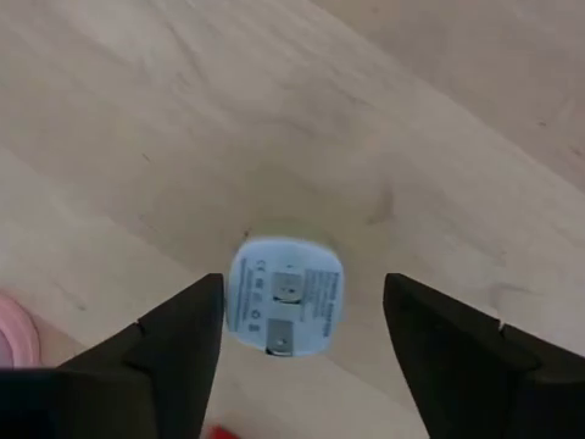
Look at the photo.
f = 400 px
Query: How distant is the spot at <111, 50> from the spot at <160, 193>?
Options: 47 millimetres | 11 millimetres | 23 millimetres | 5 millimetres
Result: 47 millimetres
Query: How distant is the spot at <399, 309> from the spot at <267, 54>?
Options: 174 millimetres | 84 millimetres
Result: 84 millimetres
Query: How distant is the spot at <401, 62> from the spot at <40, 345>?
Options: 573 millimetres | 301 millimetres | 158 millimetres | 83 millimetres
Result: 158 millimetres
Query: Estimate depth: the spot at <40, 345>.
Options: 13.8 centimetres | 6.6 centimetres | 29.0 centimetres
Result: 13.8 centimetres
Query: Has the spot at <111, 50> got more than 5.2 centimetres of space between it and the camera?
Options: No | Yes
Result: Yes
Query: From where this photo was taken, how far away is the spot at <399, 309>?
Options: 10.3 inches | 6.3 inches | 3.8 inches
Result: 3.8 inches
